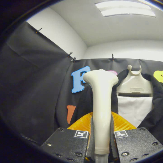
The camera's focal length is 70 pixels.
Question: Depth of the garment steamer at x=100, y=106 from the viewer?
Answer: 10.8 cm

Question: whether the surface at x=121, y=51 is farther from the viewer than the surface at x=141, y=63
Reply YES or NO.
Answer: YES

Question: Okay, the surface at x=84, y=45 versus the surface at x=132, y=114: which one's closer to the camera?
Answer: the surface at x=132, y=114

Question: please estimate depth for the surface at x=54, y=77
Answer: 85.9 cm

Question: Based on this photo, what's the distance between the garment steamer at x=100, y=106 and the surface at x=54, y=77?
Answer: 83.9 cm

Question: Camera distance of the surface at x=153, y=114?
Answer: 9.4 cm

